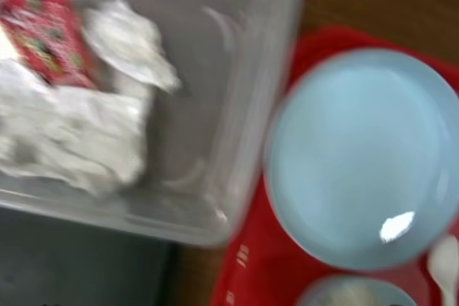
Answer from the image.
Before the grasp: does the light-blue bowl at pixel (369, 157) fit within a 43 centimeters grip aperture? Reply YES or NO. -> YES
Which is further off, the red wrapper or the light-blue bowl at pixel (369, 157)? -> It would be the light-blue bowl.
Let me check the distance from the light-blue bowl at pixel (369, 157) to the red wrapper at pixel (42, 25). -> Close to 27.8 centimeters.
